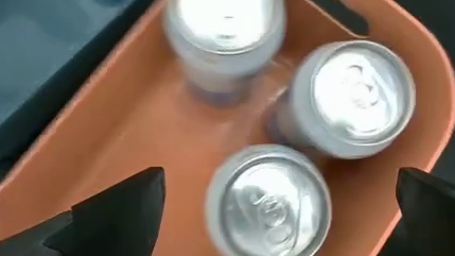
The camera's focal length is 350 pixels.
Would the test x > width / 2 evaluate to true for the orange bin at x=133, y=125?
No
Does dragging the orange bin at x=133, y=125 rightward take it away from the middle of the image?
No
